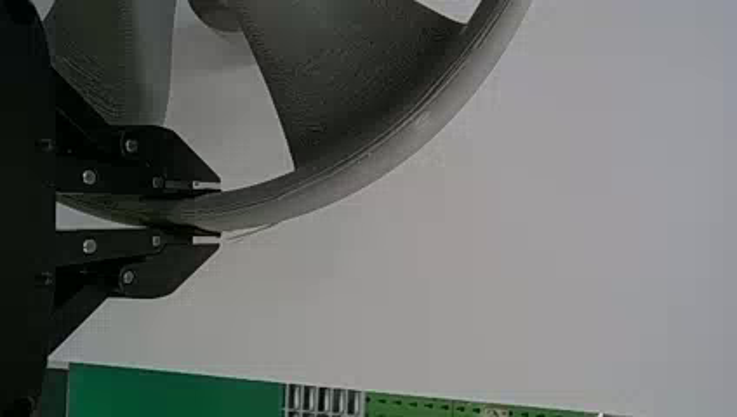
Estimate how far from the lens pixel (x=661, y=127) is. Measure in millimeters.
~282 mm.
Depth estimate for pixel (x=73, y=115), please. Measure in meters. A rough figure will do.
~0.10 m.
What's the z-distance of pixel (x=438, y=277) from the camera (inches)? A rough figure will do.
~12 in.
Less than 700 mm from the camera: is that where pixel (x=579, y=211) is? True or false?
True.
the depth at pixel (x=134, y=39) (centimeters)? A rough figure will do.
~15 cm.
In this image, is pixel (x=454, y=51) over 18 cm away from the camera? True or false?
False.
